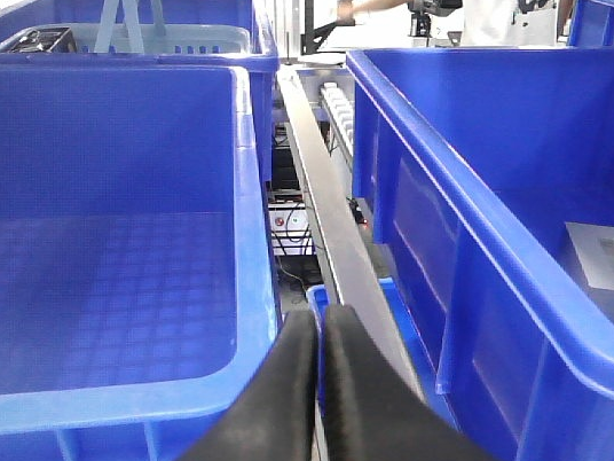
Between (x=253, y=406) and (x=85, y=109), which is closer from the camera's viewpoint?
(x=253, y=406)

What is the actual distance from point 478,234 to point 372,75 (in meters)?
0.270

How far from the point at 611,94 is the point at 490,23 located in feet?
3.944

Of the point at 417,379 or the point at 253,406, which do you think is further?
the point at 417,379

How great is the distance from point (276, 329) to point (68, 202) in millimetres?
434

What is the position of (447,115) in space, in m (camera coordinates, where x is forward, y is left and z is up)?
(0.627, -0.157, 0.129)

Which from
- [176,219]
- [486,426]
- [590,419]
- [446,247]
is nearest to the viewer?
[590,419]

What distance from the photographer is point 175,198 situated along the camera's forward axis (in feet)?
1.948

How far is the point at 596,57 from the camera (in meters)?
0.618

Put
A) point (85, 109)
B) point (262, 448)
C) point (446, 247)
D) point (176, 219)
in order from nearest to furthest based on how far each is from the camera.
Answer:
point (262, 448), point (446, 247), point (85, 109), point (176, 219)

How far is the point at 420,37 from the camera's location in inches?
81.78

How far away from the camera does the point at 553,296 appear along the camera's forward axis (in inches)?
8.95

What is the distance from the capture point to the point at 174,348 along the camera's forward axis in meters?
0.433

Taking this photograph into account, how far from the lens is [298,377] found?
0.296 feet

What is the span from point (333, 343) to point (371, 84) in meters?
0.420

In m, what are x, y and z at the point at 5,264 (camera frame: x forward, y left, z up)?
(0.523, 0.273, -0.030)

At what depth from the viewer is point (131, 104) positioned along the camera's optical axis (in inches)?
21.28

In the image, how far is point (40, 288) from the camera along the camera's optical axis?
19.38 inches

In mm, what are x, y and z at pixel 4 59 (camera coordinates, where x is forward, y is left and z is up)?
(515, 275, 156)

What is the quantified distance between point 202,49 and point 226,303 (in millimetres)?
414

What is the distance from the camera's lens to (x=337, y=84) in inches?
43.33

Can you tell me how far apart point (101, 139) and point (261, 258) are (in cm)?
35.8

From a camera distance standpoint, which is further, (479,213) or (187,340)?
(187,340)
